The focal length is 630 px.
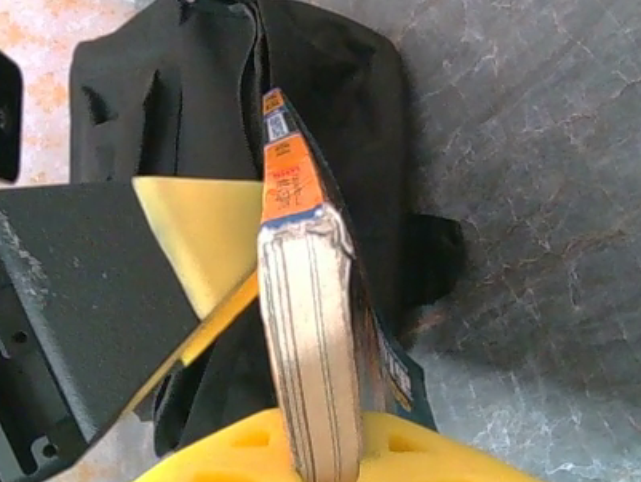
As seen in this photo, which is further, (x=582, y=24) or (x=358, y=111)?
(x=358, y=111)

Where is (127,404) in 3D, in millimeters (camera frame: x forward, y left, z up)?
(141, 43, -36)

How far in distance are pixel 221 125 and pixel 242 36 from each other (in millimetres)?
61

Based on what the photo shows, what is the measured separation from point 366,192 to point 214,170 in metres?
0.10

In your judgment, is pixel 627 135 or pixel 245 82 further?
pixel 245 82

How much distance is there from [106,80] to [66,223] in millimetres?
422

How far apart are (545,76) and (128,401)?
0.24 meters

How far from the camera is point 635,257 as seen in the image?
9.71 inches

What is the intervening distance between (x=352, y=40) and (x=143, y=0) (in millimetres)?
584

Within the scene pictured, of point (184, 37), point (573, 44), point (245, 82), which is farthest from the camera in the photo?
point (184, 37)

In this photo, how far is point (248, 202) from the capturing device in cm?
15.6

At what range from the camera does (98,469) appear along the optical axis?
32.53 inches

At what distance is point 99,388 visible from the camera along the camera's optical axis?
0.458 ft

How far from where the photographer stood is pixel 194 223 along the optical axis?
0.15m

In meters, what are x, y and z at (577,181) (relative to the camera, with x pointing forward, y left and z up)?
(0.270, -0.113, 0.026)

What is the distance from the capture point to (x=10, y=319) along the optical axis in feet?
0.47

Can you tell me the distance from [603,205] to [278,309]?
226 mm

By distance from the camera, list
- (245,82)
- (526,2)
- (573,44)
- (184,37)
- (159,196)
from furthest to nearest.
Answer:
1. (184,37)
2. (245,82)
3. (526,2)
4. (573,44)
5. (159,196)

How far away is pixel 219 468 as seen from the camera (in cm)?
7.5

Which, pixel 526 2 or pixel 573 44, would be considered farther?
pixel 526 2

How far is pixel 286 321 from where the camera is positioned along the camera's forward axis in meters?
0.07

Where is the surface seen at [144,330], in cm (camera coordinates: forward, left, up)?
(14.0, 3.9, -2.0)

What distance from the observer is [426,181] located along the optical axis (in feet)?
1.15
